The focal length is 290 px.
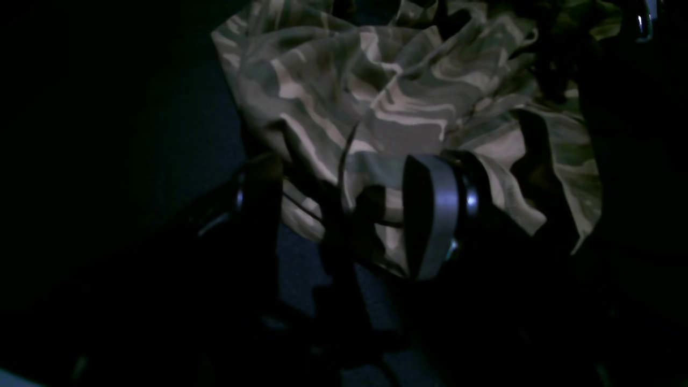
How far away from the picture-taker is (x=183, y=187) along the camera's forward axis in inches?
8.77
